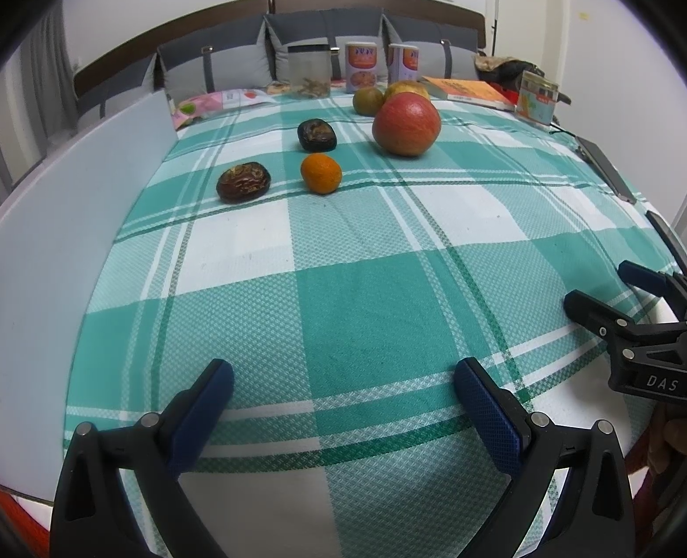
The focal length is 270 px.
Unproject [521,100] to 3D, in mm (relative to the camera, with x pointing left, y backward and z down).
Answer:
(-398, -410, -403)

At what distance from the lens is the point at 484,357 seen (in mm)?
111

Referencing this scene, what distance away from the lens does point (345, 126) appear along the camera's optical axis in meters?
0.311

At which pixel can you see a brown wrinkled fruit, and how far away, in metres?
(243,181), 0.190 metres

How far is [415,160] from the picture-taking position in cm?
24.1

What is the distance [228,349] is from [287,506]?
0.076 m

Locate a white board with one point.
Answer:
(80,224)

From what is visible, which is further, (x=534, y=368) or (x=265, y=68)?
(x=265, y=68)

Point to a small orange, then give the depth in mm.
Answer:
(321,174), 184 mm

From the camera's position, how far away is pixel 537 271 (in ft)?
0.481

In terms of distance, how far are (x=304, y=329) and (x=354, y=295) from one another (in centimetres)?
3.1

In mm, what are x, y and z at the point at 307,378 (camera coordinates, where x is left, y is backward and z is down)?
(15, -109, 42)

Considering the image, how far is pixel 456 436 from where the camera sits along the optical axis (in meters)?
0.089

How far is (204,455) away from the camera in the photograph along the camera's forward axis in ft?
0.276

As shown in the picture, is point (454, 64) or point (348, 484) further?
point (454, 64)

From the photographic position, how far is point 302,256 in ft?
0.514

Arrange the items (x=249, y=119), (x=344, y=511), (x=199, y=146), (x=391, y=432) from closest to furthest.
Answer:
(x=344, y=511) < (x=391, y=432) < (x=199, y=146) < (x=249, y=119)

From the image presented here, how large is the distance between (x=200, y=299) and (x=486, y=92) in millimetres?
739

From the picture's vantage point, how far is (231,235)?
0.568 feet

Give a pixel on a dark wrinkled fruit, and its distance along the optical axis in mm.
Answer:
(316, 135), 243 mm

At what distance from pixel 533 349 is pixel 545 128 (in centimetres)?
58.6
